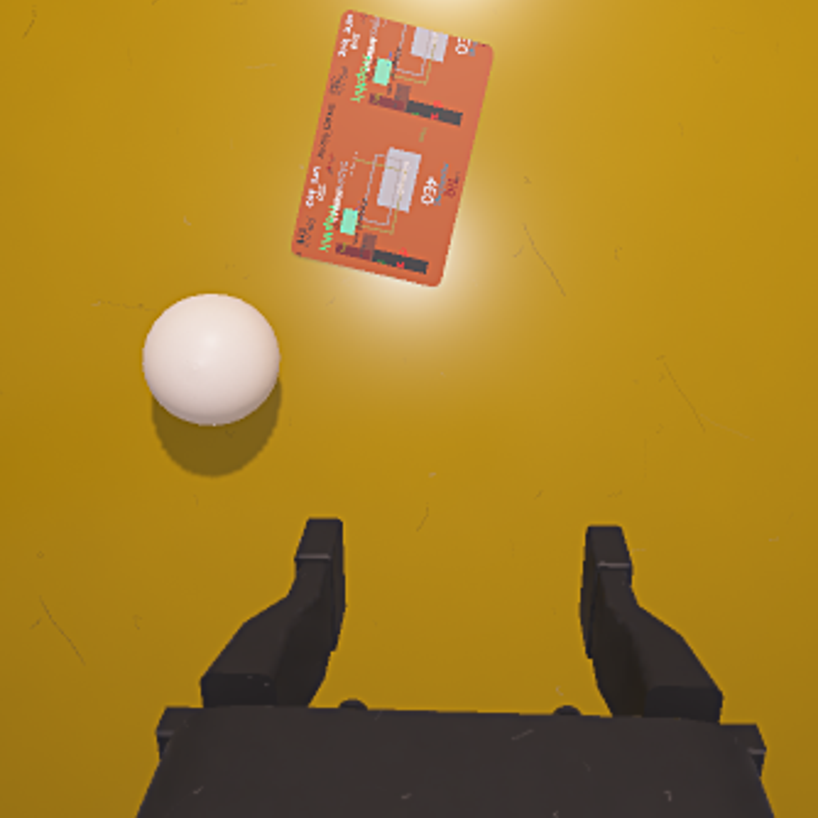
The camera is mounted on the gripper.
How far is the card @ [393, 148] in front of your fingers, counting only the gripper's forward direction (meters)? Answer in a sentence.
The approach depth from the fingertips to the card @ [393, 148] is about 0.138 meters.
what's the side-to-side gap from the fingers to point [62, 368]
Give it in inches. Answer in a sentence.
The sideways correction needed to align the end effector with point [62, 368] is 5.6 inches to the left.
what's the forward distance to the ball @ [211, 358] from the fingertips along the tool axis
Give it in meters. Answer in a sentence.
The approach-axis offset between the TCP and the ball @ [211, 358] is 0.074 meters.
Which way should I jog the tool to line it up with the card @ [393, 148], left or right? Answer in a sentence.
Relative to the end effector, the card @ [393, 148] falls on the left.
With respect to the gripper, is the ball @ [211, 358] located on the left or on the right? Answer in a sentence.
Aligning the TCP with the ball @ [211, 358] requires a shift to the left.
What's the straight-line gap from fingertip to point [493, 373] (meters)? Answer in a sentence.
Measured at the fingertips, my distance to point [493, 373] is 0.118 meters.
